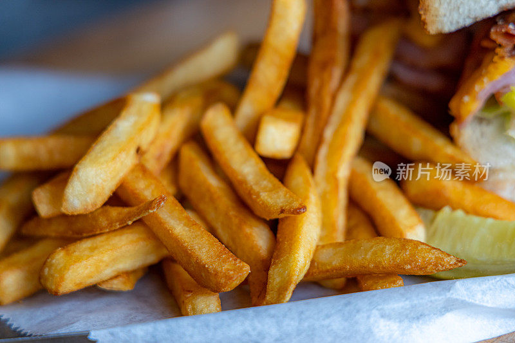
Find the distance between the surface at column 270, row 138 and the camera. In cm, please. Around 24.7 centimeters.
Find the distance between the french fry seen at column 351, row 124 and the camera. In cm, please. Around 25.7 centimeters.
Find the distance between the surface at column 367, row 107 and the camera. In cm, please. Around 26.6 centimeters.
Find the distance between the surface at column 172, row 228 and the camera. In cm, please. Around 22.0 centimeters.
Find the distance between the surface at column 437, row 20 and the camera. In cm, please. Around 25.0 centimeters.
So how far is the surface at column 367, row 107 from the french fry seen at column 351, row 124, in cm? Around 1.4 centimeters.
